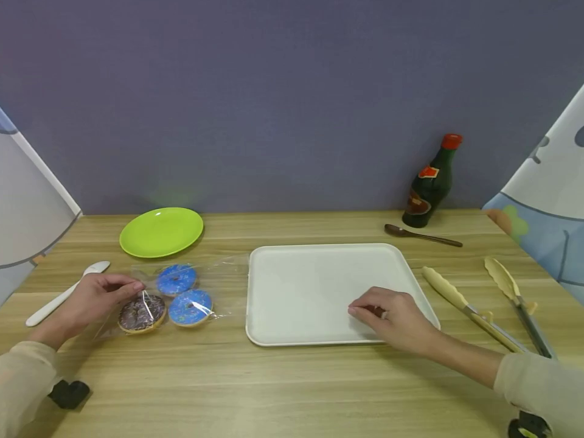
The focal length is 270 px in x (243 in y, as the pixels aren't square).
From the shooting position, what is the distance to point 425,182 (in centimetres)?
58.2

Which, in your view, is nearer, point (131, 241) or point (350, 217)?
point (131, 241)

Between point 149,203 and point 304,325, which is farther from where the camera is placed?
point 149,203

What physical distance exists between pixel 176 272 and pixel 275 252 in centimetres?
18.8

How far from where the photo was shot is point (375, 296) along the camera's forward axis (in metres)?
0.400

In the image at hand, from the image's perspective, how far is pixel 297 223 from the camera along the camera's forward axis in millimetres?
648

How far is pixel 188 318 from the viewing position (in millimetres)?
419

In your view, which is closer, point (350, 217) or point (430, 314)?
point (430, 314)

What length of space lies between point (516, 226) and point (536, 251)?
2.67 inches

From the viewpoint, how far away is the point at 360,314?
405mm

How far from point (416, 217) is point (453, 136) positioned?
0.660 ft

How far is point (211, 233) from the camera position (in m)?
0.613

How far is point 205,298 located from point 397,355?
0.309m

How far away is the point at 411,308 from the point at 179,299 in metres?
0.351

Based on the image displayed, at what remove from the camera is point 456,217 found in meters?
0.694

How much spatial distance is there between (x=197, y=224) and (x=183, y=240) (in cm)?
5.2

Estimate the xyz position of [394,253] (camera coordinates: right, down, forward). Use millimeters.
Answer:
(200, 75, 551)

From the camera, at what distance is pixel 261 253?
0.546 metres

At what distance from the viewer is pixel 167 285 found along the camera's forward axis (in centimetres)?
46.4

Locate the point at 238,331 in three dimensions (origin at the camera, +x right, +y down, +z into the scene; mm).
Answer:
(-85, 196, 428)

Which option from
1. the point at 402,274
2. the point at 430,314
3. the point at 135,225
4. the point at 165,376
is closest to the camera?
the point at 165,376

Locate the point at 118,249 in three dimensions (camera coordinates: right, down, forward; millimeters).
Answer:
(-369, 73, 562)

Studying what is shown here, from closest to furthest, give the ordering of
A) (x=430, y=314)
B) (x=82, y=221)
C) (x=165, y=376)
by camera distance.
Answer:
(x=165, y=376), (x=430, y=314), (x=82, y=221)
